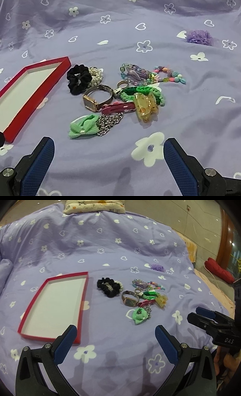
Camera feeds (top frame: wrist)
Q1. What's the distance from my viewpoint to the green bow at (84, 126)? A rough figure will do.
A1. 24 cm

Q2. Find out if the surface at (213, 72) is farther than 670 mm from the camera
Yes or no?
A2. No

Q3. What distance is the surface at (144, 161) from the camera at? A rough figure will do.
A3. 18 cm

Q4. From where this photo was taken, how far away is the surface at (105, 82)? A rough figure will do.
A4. 34 cm

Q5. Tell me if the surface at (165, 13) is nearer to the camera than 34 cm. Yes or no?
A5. No

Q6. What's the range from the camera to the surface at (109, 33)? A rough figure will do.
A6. 51 cm

